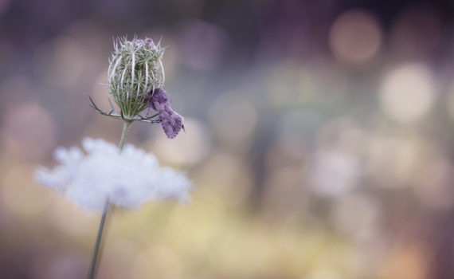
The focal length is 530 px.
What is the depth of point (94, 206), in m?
0.230
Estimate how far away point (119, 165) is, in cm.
23.5
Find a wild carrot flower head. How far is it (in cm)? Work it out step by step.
Location: (111, 176)
Endpoints: (38, 170), (189, 184)
Size in the image = sqrt((189 - 38)^2 + (184 - 170)^2) = 152 px
Physical size: about 6.8 cm
Distance from the camera = focal length * physical size / size in the image = 530 * 6.8 / 152 = 23.7 cm
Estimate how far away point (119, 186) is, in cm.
22.8
